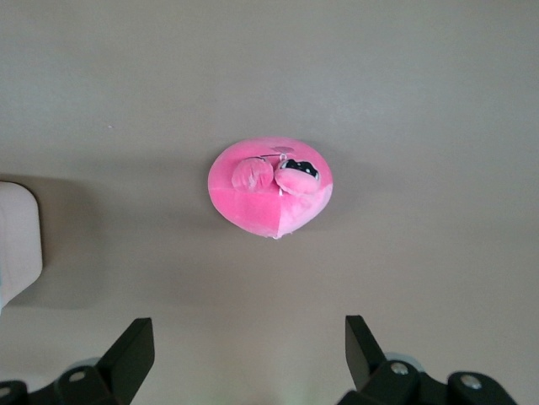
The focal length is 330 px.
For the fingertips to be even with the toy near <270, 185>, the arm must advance 9.9 inches.
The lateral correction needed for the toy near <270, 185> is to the right.
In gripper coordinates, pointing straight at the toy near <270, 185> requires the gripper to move up.
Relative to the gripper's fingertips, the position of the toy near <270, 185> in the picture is higher.
